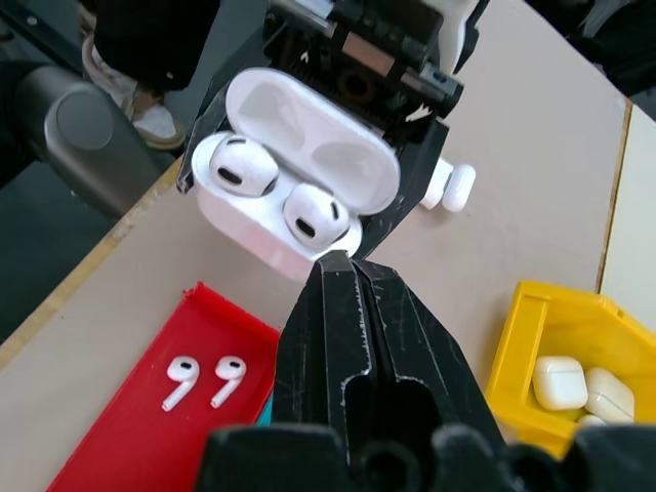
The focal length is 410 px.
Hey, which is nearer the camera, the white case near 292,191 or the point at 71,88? The white case near 292,191 sits closer.
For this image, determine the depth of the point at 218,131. About 11.2 cm.
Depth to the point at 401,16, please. Roughly 11.8 cm from the viewpoint.
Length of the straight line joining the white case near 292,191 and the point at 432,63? About 6.8 cm apart.
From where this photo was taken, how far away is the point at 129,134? Estimated at 40.8 cm.
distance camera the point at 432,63 The point at 432,63 sits about 13.2 cm away.
